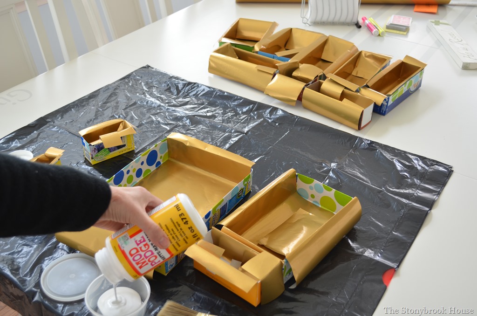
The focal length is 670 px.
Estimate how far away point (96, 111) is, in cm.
138.3
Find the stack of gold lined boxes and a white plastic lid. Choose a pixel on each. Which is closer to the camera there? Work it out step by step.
Stack of gold lined boxes: pixel (315, 72), depth ~ 138.9 cm
White plastic lid: pixel (69, 277), depth ~ 98.4 cm
Compare the depths: 98.4 < 138.9
Answer: white plastic lid
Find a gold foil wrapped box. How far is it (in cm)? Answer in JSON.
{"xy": [177, 177], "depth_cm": 116.7}
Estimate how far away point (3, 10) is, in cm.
166.2
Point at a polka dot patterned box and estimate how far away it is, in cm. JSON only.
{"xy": [275, 236], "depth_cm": 105.0}
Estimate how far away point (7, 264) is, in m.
1.02
